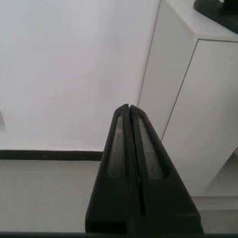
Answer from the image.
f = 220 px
Looking at the spot at x=47, y=109 and the spot at x=106, y=12, the camera sits closer to the spot at x=106, y=12.
Looking at the spot at x=193, y=69 and the spot at x=84, y=162, the camera sits closer to the spot at x=193, y=69.
Looking at the spot at x=166, y=71 and the spot at x=37, y=130, the camera sits closer to the spot at x=166, y=71.
The depth of the spot at x=1, y=85 is 69 centimetres.
distance from the spot at x=47, y=109 to the spot at x=166, y=71 is roughly 45 centimetres
